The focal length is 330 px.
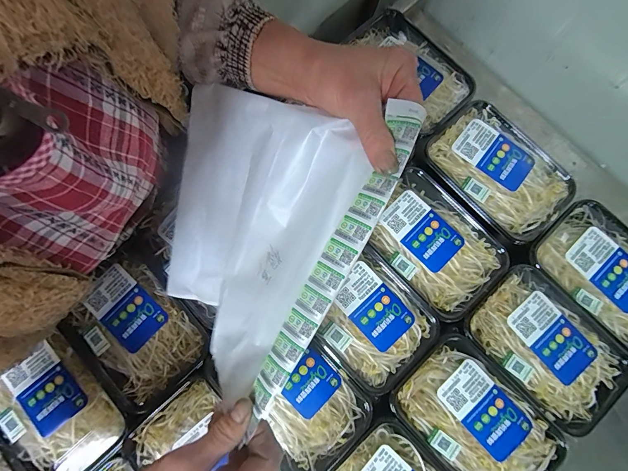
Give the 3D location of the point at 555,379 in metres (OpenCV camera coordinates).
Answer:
(0.288, 0.171, 0.389)

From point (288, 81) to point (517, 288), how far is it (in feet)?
1.209

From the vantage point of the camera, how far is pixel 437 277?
1.350 feet

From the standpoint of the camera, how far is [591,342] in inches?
15.70

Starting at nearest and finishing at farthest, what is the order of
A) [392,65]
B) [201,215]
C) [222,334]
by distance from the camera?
1. [392,65]
2. [222,334]
3. [201,215]

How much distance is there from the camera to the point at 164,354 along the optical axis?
39.1cm

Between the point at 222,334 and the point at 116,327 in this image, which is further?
the point at 116,327

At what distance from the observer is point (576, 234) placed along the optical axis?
0.427 metres

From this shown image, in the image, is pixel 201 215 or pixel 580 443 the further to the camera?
pixel 580 443

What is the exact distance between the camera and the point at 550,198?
0.432m

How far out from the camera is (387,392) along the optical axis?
0.385 metres

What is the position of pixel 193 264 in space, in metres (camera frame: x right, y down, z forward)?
(-0.143, 0.035, 0.388)

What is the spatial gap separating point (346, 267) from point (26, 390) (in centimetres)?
41.6

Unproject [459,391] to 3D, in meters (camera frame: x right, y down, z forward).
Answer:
(0.170, 0.182, 0.381)

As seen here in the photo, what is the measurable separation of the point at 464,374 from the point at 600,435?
245mm

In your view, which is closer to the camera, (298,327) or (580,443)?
(298,327)

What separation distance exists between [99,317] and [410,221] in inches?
15.82

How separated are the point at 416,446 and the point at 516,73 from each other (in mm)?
669

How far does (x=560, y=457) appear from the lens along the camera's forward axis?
37.1 cm

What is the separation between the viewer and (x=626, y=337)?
1.352 feet

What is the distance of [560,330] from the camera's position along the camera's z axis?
0.396 metres

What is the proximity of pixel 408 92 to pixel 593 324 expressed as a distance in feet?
1.275

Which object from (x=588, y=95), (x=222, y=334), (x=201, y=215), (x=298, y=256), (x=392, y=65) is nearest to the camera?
(x=392, y=65)
